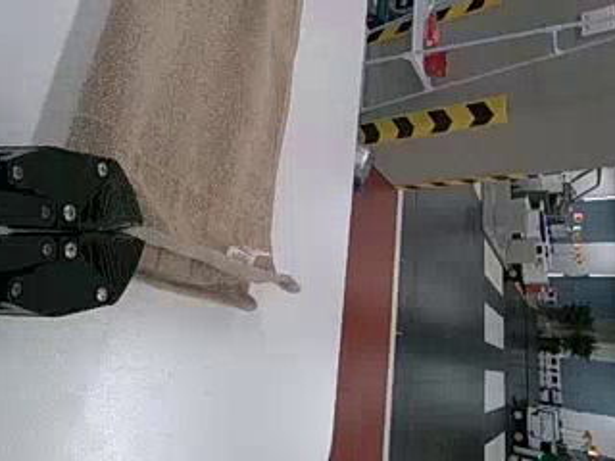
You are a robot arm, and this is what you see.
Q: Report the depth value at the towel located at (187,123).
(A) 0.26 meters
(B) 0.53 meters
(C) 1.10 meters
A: A
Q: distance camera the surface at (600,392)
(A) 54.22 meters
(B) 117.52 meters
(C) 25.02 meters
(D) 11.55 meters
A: D
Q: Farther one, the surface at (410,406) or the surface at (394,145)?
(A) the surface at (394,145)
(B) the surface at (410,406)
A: B
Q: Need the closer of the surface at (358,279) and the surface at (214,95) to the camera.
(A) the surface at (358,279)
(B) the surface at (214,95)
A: B
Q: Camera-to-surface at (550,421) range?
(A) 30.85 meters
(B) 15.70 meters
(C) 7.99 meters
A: C
